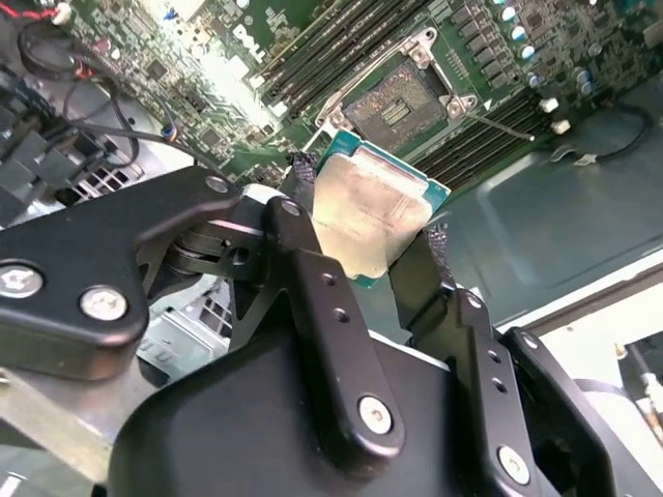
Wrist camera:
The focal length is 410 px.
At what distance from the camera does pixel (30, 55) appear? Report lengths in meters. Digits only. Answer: 0.271
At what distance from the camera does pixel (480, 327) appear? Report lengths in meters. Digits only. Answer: 0.107
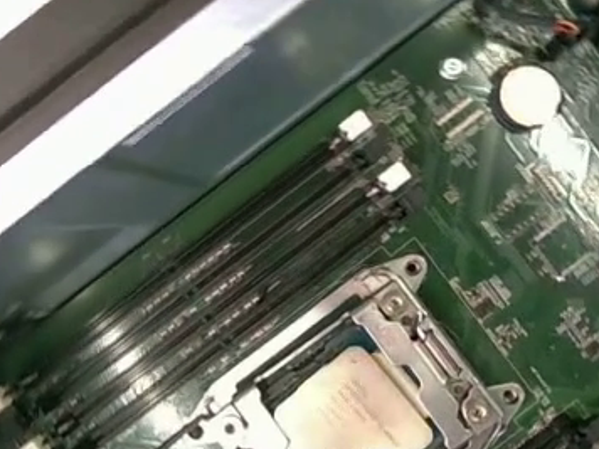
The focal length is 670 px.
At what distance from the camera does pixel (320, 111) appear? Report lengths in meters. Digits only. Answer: 0.228
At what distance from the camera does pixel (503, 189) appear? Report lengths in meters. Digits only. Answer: 0.227
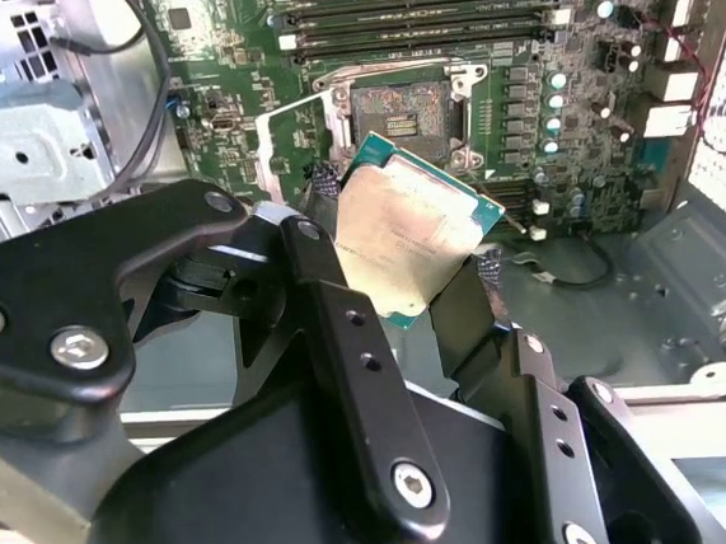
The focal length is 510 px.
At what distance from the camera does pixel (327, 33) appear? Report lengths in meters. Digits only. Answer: 0.281
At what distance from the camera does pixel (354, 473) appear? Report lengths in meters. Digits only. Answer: 0.062
